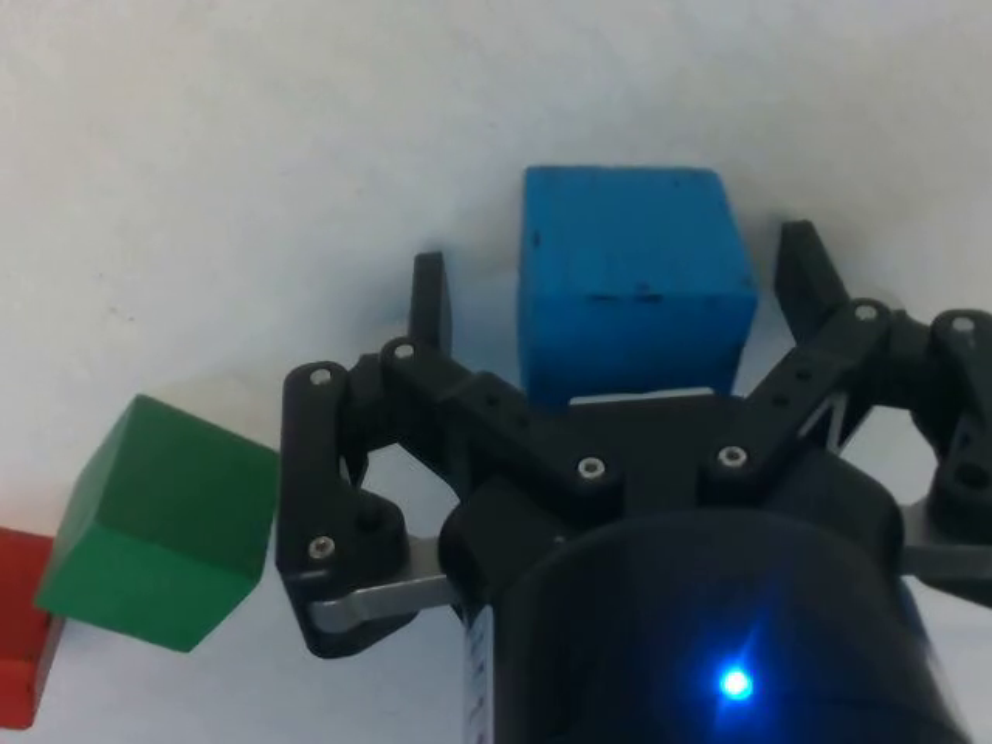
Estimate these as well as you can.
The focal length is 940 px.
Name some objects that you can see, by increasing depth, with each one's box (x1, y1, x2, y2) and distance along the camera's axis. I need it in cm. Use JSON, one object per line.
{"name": "blue cube", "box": [518, 166, 758, 408], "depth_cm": 20.6}
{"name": "green cube", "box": [36, 397, 277, 651], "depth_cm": 26.2}
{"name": "red block", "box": [0, 529, 62, 730], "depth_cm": 30.7}

